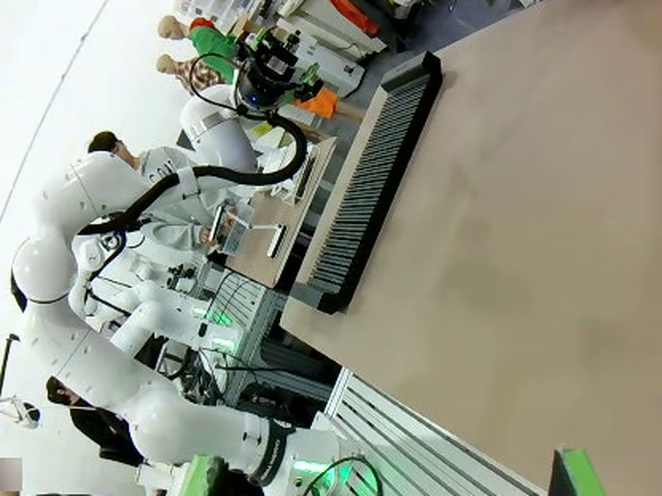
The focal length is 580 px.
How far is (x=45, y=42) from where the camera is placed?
180.11 inches

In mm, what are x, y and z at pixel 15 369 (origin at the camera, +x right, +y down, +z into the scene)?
(-2845, 1018, 4519)

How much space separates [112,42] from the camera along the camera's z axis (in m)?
4.796

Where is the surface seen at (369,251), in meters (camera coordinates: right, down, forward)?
(0.063, 0.006, 0.933)

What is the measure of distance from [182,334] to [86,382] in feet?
4.002

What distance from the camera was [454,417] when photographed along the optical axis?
0.566 m

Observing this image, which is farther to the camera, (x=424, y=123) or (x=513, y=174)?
(x=424, y=123)

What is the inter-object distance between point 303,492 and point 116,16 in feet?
16.349

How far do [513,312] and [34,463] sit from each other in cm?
504.6

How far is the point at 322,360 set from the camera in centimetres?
227.6

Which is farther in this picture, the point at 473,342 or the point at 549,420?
the point at 473,342

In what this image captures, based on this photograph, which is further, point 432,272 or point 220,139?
point 220,139

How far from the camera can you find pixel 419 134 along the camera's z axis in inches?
37.47

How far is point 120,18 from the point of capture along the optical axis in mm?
4786

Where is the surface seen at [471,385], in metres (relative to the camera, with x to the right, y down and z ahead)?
(0.144, 0.141, 0.564)

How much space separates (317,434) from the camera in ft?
3.485

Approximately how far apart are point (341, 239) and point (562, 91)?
49.9cm

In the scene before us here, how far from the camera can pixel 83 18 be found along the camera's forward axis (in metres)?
4.672

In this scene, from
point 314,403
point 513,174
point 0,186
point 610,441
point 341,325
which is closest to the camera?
point 610,441

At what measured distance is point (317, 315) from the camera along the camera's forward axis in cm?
103.2

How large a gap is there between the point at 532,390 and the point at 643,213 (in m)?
0.187

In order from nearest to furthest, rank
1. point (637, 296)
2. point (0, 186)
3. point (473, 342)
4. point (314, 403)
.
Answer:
point (637, 296) < point (473, 342) < point (314, 403) < point (0, 186)

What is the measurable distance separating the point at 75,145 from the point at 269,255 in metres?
3.518
